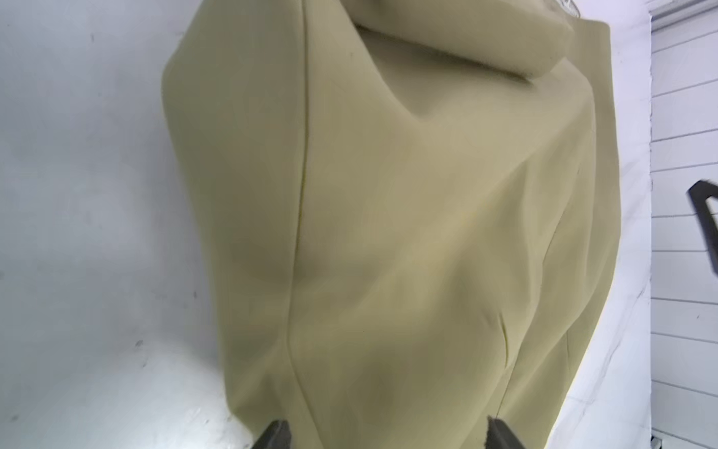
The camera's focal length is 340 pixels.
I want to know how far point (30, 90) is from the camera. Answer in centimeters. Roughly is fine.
10 centimeters
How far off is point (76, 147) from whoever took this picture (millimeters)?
108 millimeters
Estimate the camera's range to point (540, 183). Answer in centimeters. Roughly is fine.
17 centimeters
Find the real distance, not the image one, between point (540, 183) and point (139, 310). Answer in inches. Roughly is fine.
7 inches
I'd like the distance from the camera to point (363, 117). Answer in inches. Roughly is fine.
4 inches
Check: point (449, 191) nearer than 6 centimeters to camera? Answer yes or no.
No
